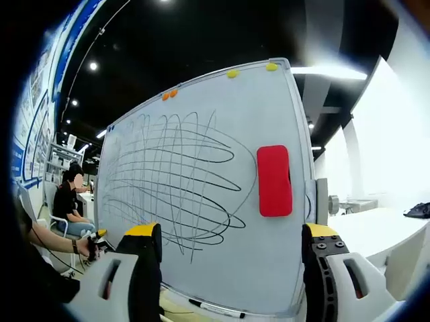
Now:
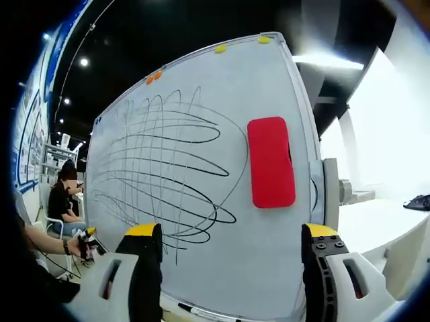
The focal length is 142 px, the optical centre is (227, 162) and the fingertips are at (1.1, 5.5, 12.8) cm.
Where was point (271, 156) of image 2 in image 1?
[274, 177]
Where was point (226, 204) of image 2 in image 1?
[237, 213]
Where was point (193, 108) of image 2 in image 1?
[209, 131]
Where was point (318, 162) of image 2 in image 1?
[312, 181]
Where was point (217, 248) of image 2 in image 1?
[228, 249]
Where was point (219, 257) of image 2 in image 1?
[230, 257]
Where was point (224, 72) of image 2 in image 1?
[237, 99]
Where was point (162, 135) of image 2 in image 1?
[181, 152]
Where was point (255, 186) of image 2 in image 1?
[262, 199]
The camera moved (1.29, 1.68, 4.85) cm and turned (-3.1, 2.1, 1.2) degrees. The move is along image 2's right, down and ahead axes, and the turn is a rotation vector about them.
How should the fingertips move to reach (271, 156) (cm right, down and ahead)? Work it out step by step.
Same point in image 1: (274, 177)
Lens distortion: small
With the camera's turn undone = (274, 177) rotated by (3.1, -2.1, -1.2) degrees = (268, 168)
Parallax in y = 168 - 156 = 12 px
Pixels from centre = 168 - 162 = 6 px
Depth = (focal length * move down - pixels from centre * move ahead) / parallax = (142 * 1.68 - 6 * 4.85) / 12 = (238.56 - 29.1) / 12 = 209.46 / 12 = 17.5 cm
Right of the camera ≈ 5.6 cm
Down from the camera ≈ -0.8 cm
Offset = (right, down, depth) - fingertips = (5.6, -0.8, 17.5) - (1.1, 5.5, 12.8) = (4.5, -6.3, 4.7) cm
Between the fingers? no
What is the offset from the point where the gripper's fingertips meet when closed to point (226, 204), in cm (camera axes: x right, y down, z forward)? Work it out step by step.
Same point in image 1: (237, 213)
Lens distortion: small
With the camera's turn undone = (237, 213) rotated by (3.1, -2.1, -1.2) degrees = (233, 204)
Parallax in x = 233 - 226 = 7 px, too small to triangulate
Estimated depth ≈ 19.2 cm
Right of the camera = (x - centre x) * depth / focal length = (226 - 227) * 19.2 / 142 = -0.1 cm
Down from the camera = (y - centre y) * depth / focal length = (204 - 162) * 19.2 / 142 = 5.7 cm
Offset = (right, down, depth) - fingertips = (-0.1, 5.7, 19.2) - (1.1, 5.5, 12.8) = (-1.2, 0.2, 6.4) cm
Between the fingers? no
